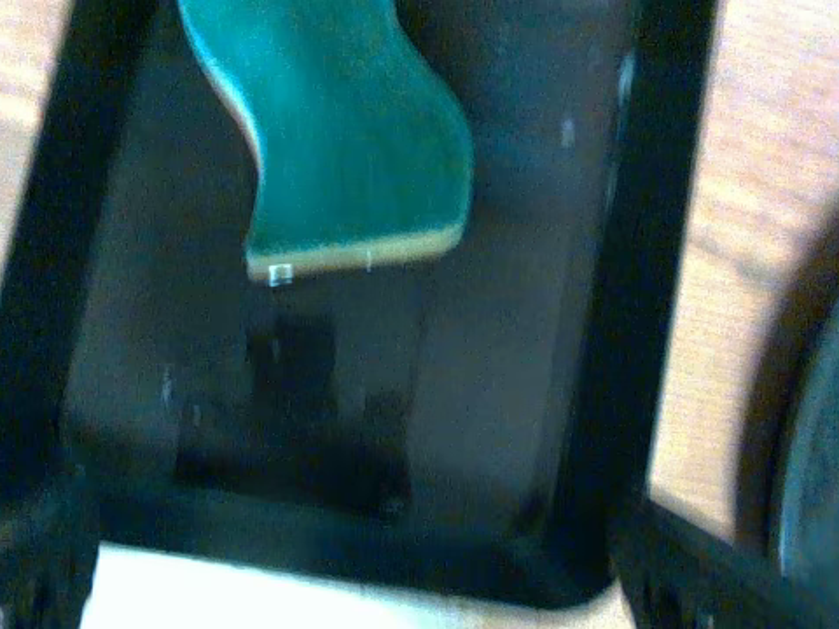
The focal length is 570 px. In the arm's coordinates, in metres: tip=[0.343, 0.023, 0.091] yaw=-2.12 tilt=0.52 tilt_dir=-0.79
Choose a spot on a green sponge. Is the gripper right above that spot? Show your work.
Green sponge: at (336, 142)
Going straight down, the gripper lands at: (315, 430)
Offset right in the picture ≈ 0.004 m
Offset up in the picture ≈ 0.088 m
Picture right, in the arm's axes = (cos(yaw), sin(yaw)) = (cos(-2.12), sin(-2.12)) = (-0.522, -0.853)
Picture up, in the arm's axes = (-sin(yaw), cos(yaw)) = (0.853, -0.522)
Move = offset right × picture right + offset up × picture up = 0.004 × (-0.522, -0.853) + 0.088 × (0.853, -0.522) = (0.073, -0.049) m
New position = tip + move = (0.343, 0.023) + (0.073, -0.049) = (0.416, -0.026) m
Length of the move = √(0.073² + (-0.049)²) = 0.088 m
Lined up (within 0.02 m)? 0.088 ≥ 0.02, so no
